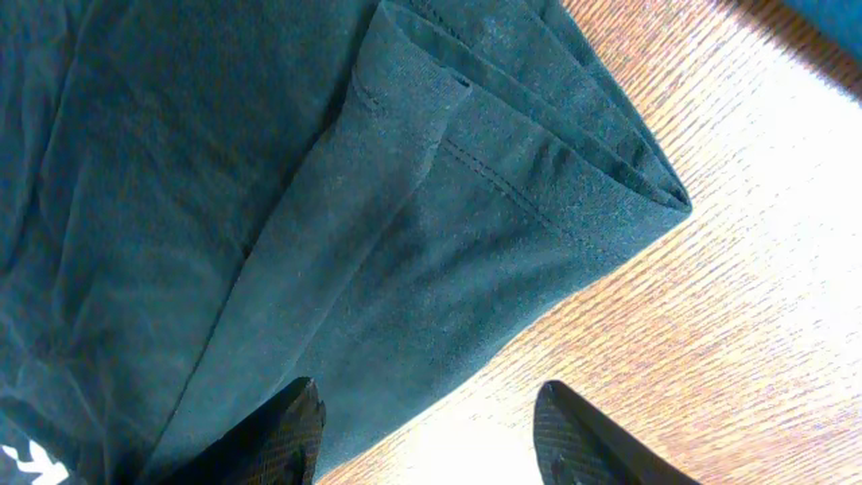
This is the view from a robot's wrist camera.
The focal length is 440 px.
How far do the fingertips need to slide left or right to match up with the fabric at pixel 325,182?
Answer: 0.040 metres to the left to line up with the fabric at pixel 325,182.
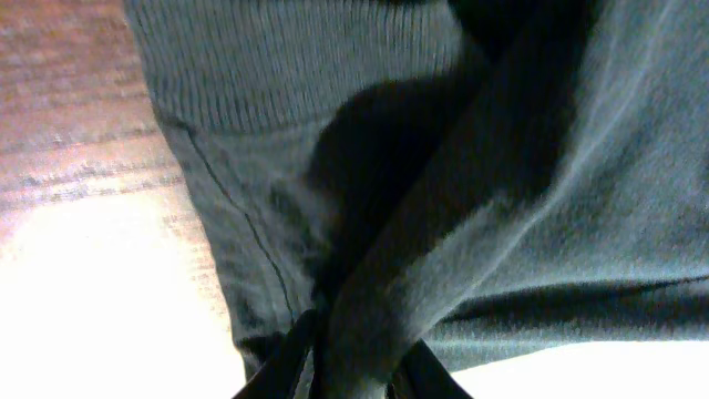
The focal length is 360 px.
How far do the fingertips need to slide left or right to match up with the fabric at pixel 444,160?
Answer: 0.022 metres to the right to line up with the fabric at pixel 444,160.
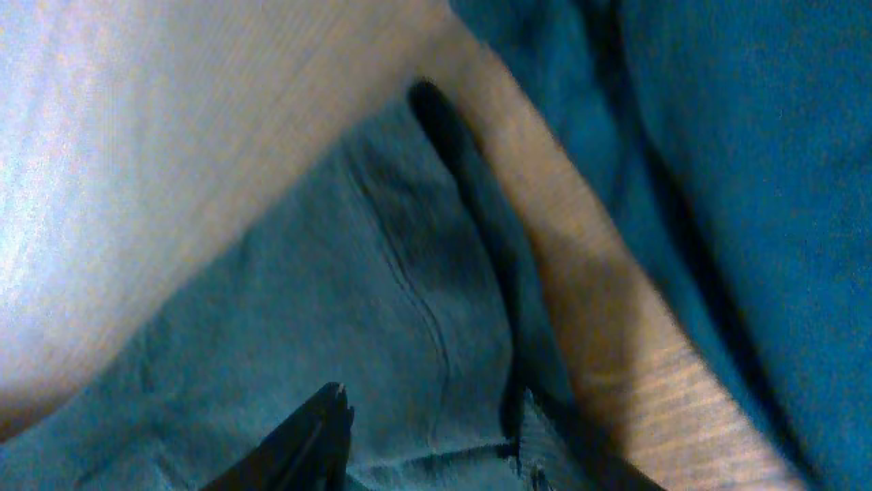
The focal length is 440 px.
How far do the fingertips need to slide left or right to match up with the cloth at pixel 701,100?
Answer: 0.037 metres to the right to line up with the cloth at pixel 701,100.
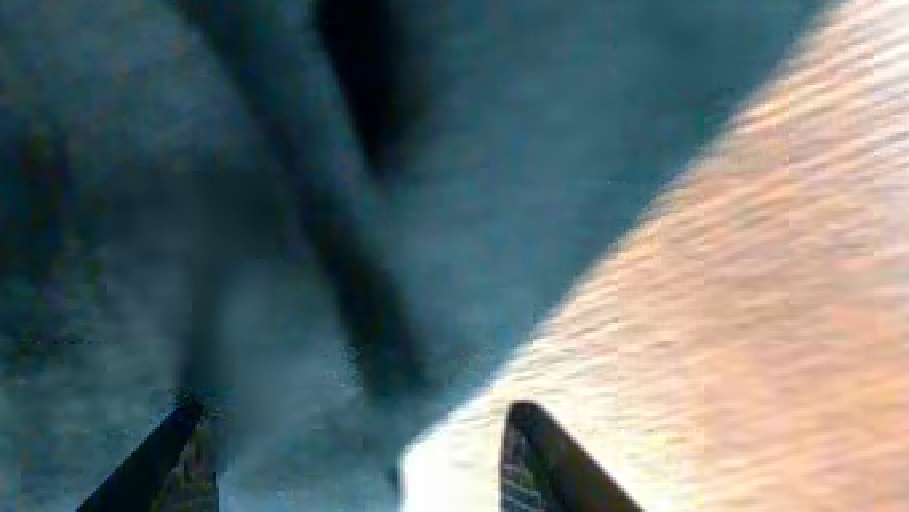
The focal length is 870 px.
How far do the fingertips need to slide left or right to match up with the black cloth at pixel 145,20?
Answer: 0.023 metres to the left to line up with the black cloth at pixel 145,20.
